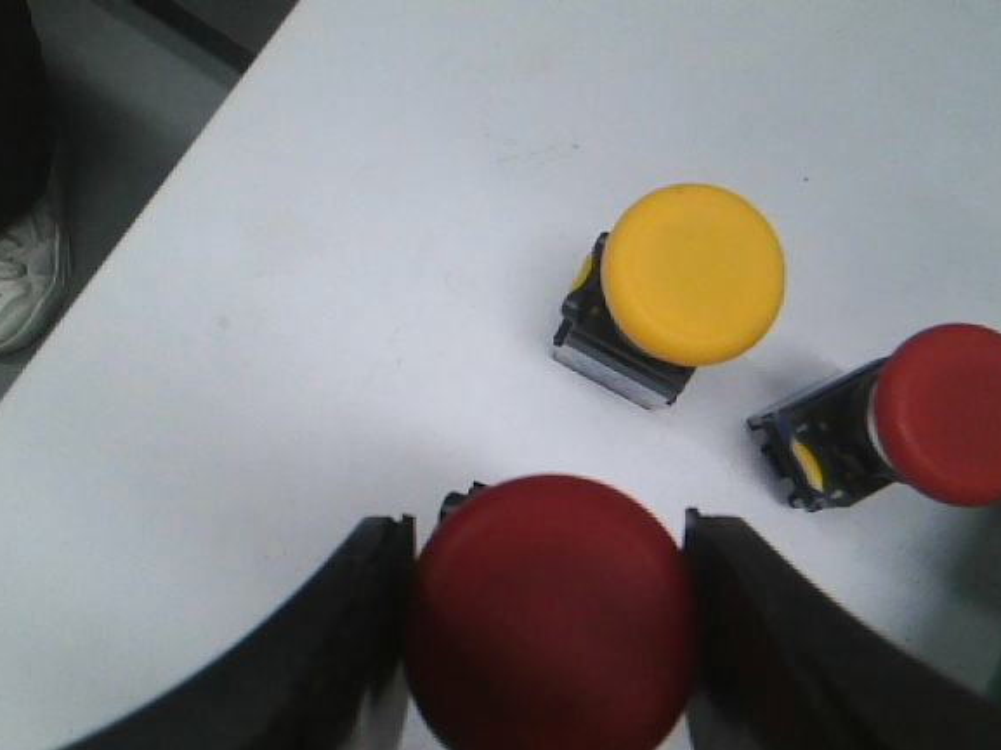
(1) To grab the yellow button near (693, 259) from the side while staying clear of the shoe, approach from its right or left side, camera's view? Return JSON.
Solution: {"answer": "right"}
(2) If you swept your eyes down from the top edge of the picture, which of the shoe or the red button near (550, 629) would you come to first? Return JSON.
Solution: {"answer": "the shoe"}
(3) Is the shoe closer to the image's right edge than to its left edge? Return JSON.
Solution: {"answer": "no"}
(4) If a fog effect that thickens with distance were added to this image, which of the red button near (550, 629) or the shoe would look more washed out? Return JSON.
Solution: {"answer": "the shoe"}
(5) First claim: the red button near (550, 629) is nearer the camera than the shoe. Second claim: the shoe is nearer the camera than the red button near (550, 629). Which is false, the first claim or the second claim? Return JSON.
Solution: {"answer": "the second claim"}
